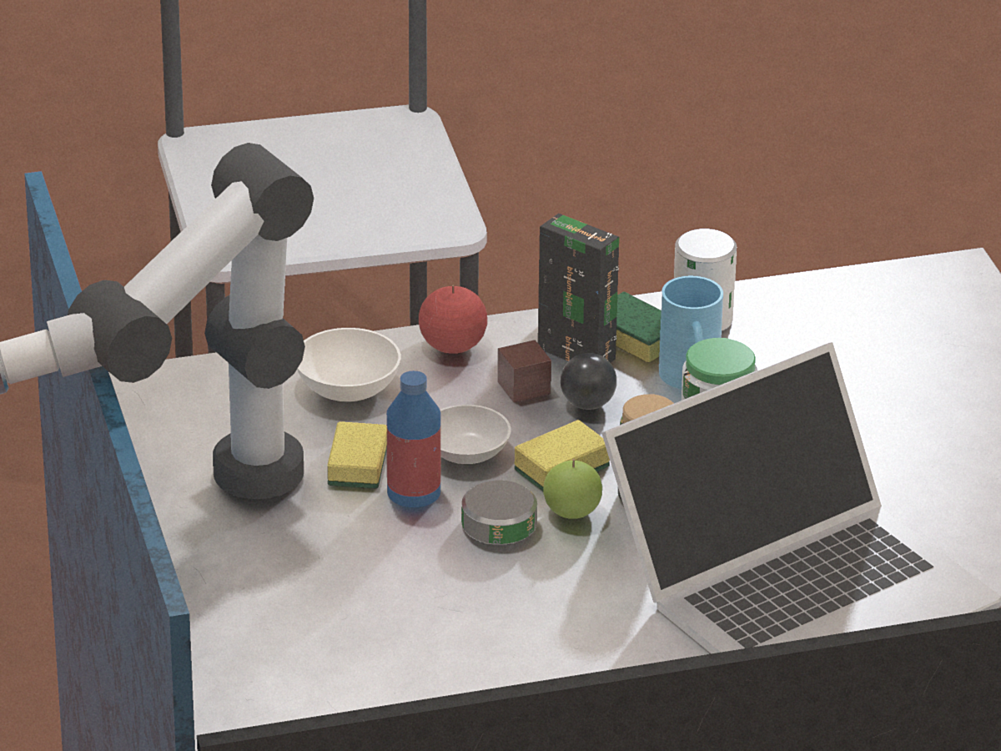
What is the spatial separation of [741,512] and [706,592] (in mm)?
105

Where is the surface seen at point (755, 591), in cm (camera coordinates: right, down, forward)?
(27.9, 23.6, 439.1)

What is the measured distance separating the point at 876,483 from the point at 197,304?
2.220m

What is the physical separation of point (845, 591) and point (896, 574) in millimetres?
66

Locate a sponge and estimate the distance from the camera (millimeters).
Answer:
(357,455), 4573 millimeters

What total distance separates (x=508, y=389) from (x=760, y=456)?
39.7 cm

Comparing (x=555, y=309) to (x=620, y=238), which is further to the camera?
(x=620, y=238)

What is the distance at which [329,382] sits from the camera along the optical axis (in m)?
4.742

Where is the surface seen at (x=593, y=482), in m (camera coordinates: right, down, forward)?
(0.104, 0.120, 4.495)

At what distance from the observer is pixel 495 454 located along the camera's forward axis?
15.091 feet

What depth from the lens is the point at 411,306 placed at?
6.403m

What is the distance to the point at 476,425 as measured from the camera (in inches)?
183.27

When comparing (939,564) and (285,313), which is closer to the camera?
(939,564)

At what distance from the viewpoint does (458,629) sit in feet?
14.271

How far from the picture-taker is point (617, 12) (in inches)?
292.91

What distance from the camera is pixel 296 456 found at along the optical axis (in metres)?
4.559

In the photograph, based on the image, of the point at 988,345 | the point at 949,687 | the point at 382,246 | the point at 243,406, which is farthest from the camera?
the point at 382,246

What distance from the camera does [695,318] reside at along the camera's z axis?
4.687 metres

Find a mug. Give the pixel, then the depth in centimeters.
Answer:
[686, 321], 469.1 centimeters
